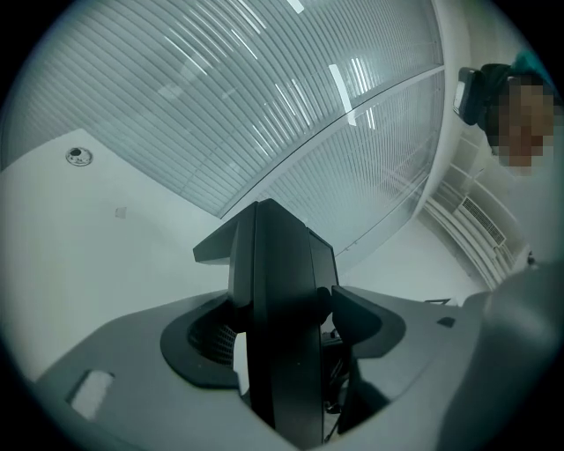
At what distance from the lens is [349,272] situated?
75.22 inches

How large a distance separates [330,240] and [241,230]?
0.900 metres

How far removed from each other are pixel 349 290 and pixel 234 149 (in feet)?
1.293

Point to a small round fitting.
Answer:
(77,156)

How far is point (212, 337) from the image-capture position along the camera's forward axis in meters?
0.062

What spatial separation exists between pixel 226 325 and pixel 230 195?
1.321 ft

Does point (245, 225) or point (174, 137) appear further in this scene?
point (174, 137)

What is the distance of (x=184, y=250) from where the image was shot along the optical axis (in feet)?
0.792

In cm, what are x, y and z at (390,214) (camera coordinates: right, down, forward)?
(110.0, -10.6, 113.9)

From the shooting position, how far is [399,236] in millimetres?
1810

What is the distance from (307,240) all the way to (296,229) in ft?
0.050

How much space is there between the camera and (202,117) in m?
0.235

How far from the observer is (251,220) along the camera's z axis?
10.5 centimetres

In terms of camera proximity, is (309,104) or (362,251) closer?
(309,104)

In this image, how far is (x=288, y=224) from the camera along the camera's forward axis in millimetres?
114

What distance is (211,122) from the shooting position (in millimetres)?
253

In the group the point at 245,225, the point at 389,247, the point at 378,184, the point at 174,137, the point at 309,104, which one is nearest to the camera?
the point at 245,225

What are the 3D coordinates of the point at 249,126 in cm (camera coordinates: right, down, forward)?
(-8.7, -25.9, 29.7)
